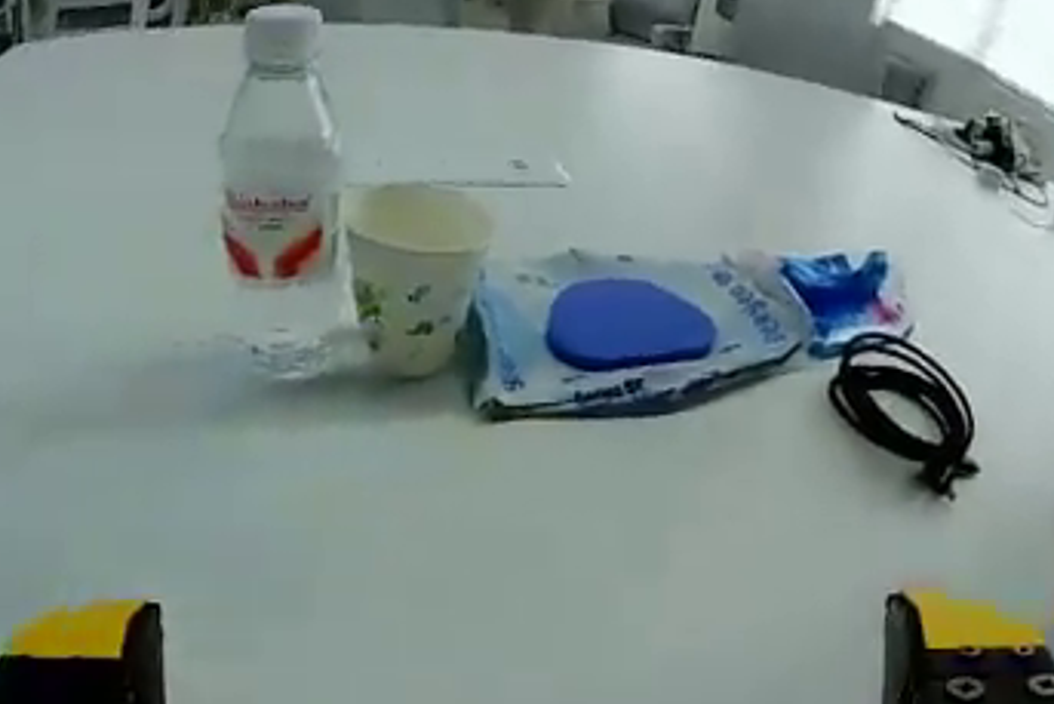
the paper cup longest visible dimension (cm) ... 10
